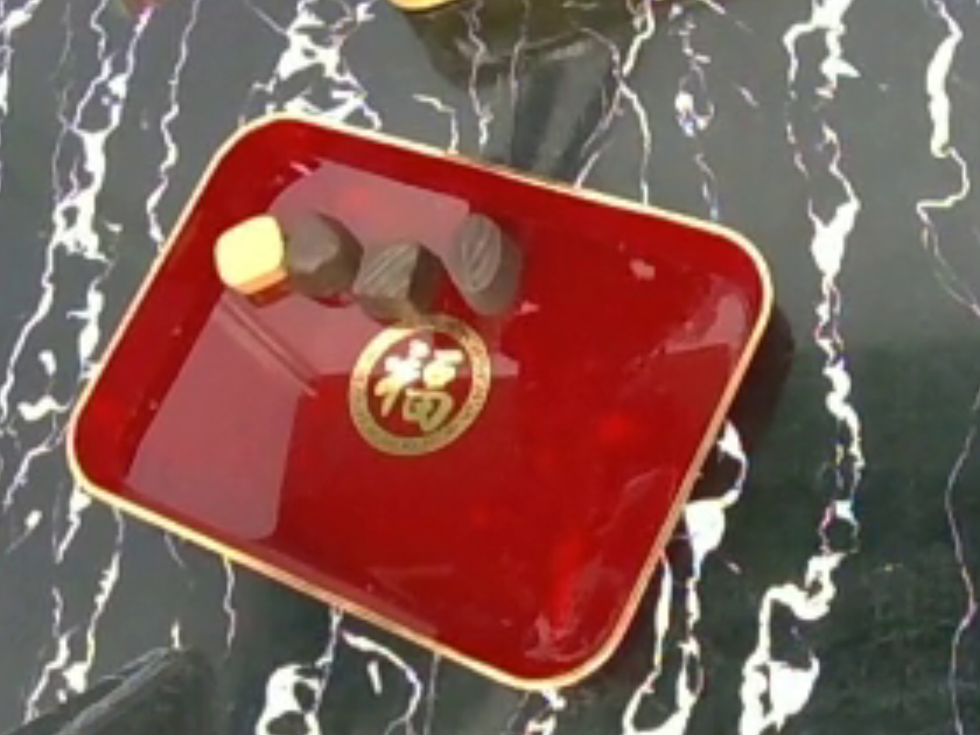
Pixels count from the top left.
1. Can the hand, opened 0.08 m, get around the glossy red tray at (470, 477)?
no
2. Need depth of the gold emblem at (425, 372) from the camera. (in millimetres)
About 499 mm from the camera.
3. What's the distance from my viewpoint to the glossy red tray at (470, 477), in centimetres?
Depth: 48.0 cm.
